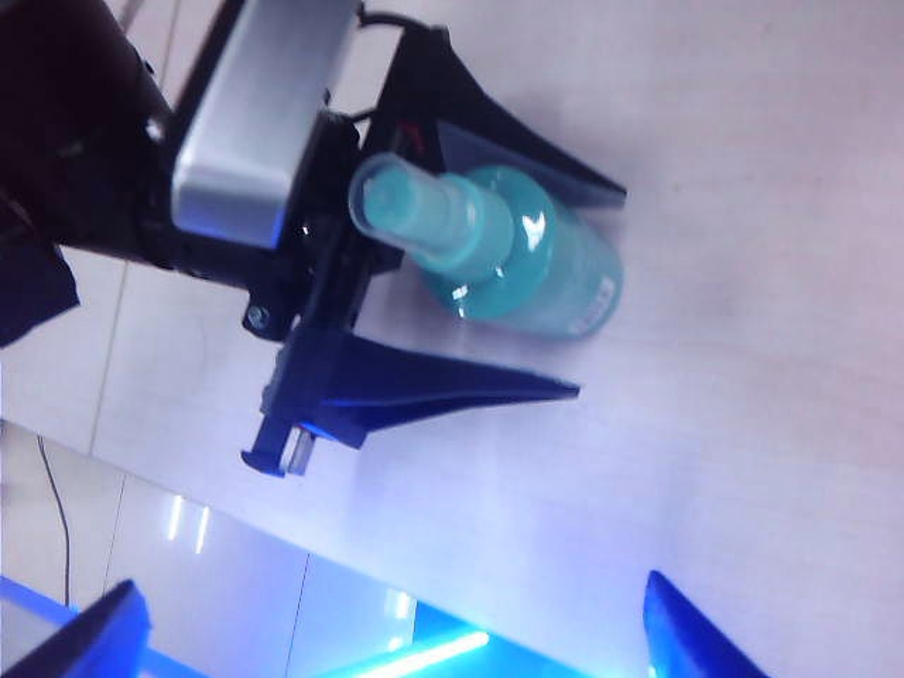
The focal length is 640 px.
(1) For this image, determine the depth of the sprayer at pixel (544, 276). (in millimetres)
Solution: Approx. 182 mm
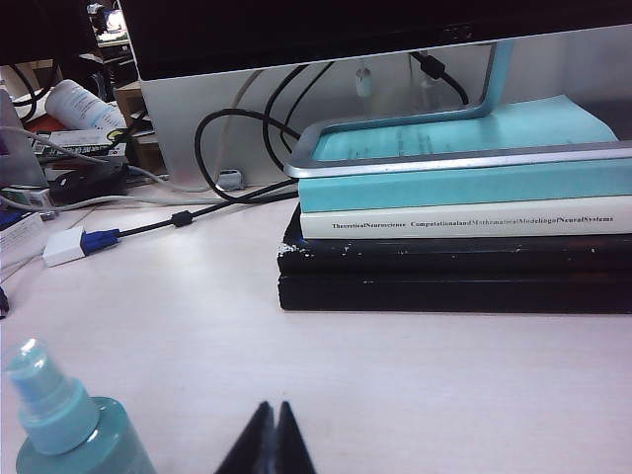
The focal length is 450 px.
(2) For this image, determine the depth of the sprayer at pixel (68, 430). (in millimetres)
Solution: Approx. 174 mm
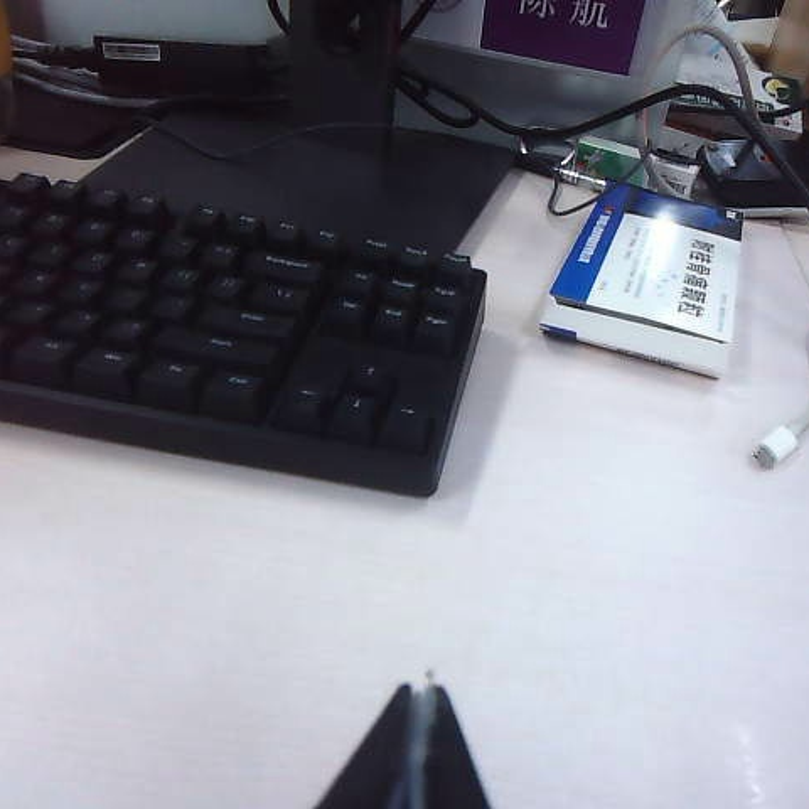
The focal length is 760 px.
(3) For this image, determine the depth of the keyboard at pixel (196, 321). (in millimetres)
Solution: Approx. 313 mm
